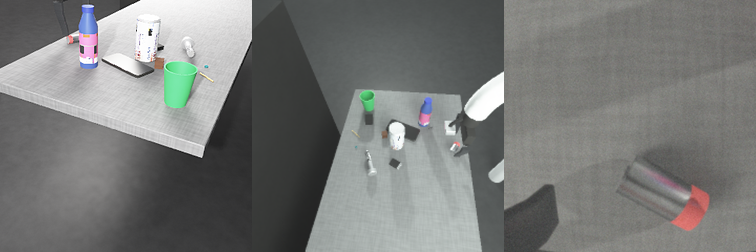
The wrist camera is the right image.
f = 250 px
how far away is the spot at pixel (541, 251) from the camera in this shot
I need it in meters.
0.860 meters
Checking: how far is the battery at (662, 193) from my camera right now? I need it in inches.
5.1 inches
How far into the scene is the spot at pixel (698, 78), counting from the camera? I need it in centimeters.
14.6 centimeters
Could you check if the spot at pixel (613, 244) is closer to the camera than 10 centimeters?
no
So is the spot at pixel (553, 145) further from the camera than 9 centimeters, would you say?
yes
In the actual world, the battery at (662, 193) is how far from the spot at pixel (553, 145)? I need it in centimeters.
7.6 centimeters
